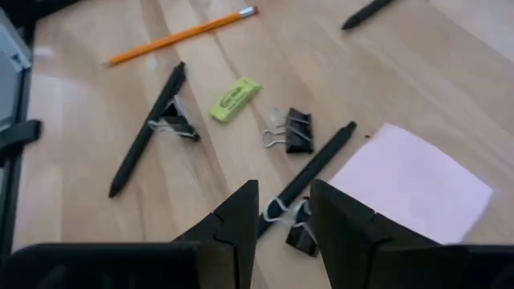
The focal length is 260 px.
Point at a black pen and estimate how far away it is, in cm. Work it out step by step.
Position in the image: (177, 77)
Endpoints: (110, 197), (184, 65)
Span in pixels = √((184 − 110)² + (197 − 65)²) = 151 px
True span ≈ 14.2 cm
Distance from the camera = focal length × true span ÷ span in pixels = 260 × 14.2 ÷ 151 = 24.5 cm
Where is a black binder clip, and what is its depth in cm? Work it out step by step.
Position in the image: (299, 140)
Endpoints: (288, 113), (288, 152)
Span in pixels = 152 − 113 = 39 px
True span ≈ 3.0 cm
Distance from the camera = focal length × true span ÷ span in pixels = 260 × 3.0 ÷ 39 = 20.0 cm
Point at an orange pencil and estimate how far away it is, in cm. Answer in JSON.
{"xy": [249, 11], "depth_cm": 28.3}
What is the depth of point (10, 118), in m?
0.29
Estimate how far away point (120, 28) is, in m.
0.33
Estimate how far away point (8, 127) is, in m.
0.27
